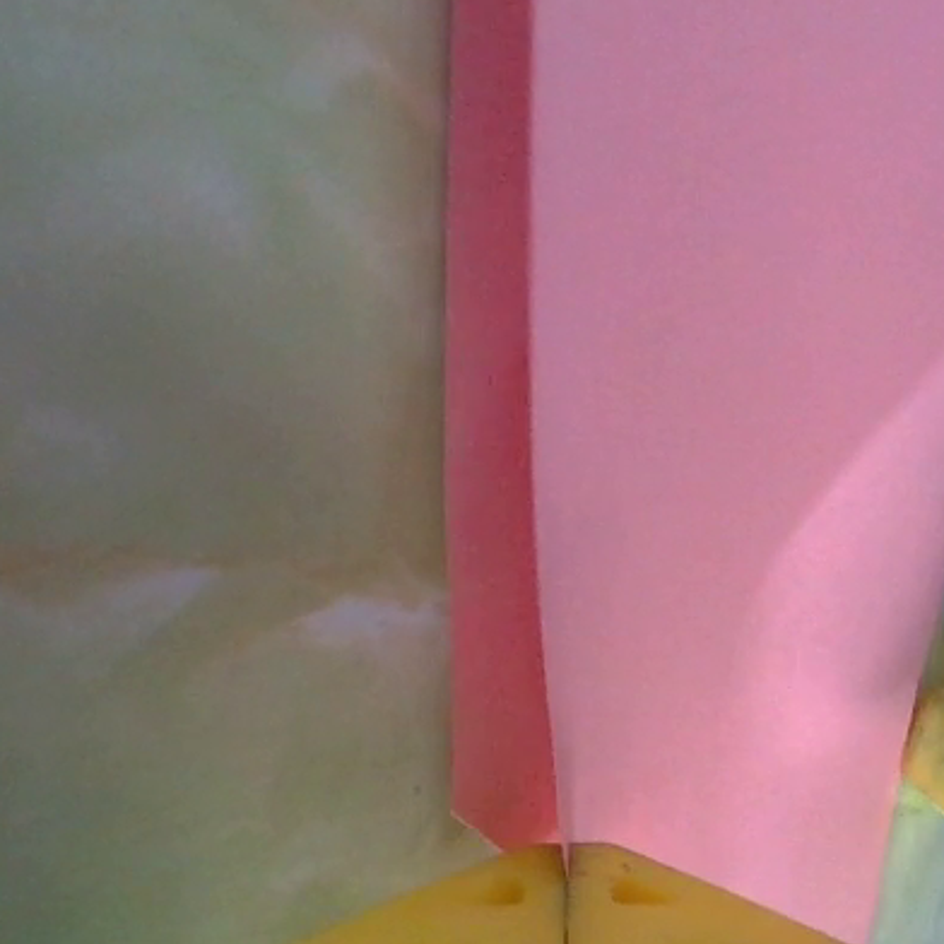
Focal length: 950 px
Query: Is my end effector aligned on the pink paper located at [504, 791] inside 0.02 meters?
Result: Yes.
